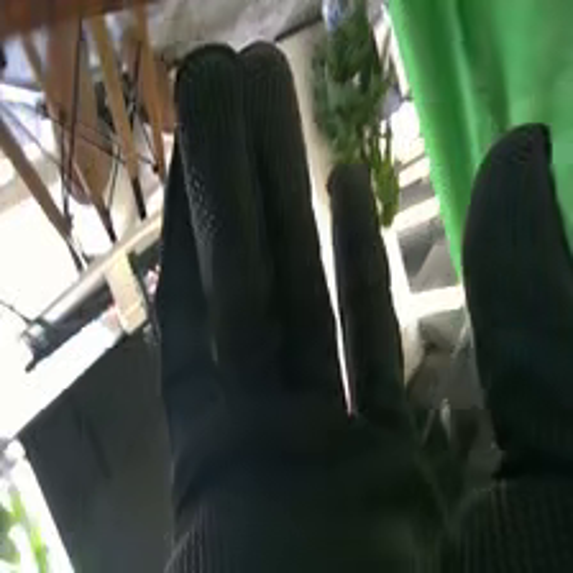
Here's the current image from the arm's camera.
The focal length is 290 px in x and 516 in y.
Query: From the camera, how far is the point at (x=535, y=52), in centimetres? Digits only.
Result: 97.0
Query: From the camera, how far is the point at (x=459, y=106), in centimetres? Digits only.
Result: 116.8
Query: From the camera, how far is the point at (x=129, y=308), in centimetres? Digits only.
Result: 64.5
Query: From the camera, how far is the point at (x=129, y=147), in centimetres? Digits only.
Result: 68.2
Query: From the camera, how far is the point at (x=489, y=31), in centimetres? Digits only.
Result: 103.0
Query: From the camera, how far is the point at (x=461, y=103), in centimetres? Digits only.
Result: 116.2
